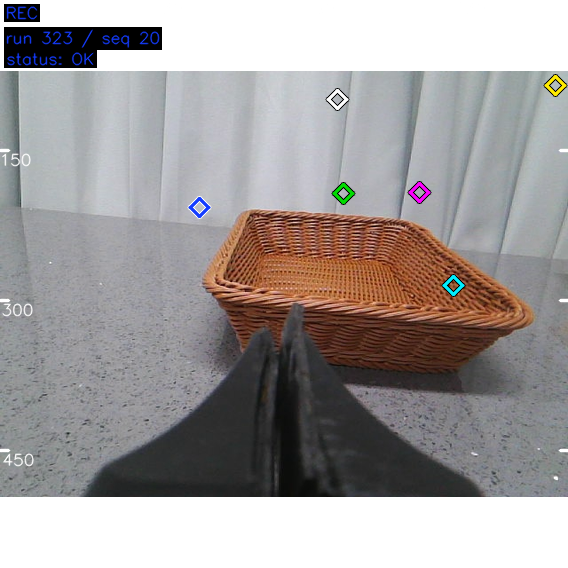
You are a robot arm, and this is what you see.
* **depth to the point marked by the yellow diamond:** 713 mm.
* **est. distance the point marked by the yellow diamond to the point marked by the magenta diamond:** 269 mm.
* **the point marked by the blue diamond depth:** 793 mm.
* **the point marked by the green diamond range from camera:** 766 mm.
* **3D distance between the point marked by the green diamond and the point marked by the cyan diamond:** 378 mm.
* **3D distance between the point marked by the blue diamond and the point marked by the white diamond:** 303 mm.
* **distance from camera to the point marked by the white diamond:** 718 mm.
